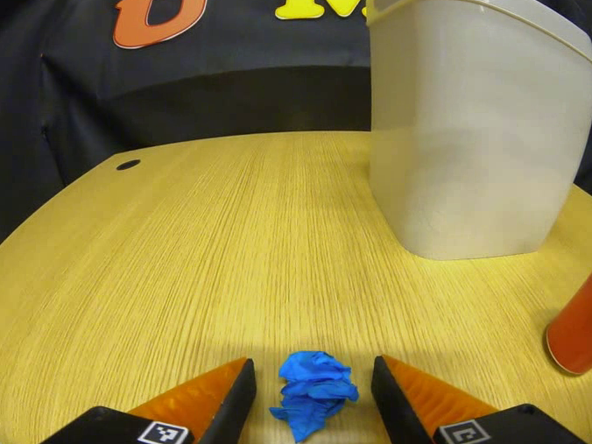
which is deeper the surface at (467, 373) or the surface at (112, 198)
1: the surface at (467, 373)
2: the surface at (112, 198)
2
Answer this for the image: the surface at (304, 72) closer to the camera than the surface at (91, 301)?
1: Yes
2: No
2
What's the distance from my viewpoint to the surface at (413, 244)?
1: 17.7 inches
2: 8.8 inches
2
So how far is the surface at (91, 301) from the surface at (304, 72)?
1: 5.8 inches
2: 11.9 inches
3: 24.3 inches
3
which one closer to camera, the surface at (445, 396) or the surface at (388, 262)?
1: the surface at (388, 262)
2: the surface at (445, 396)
2
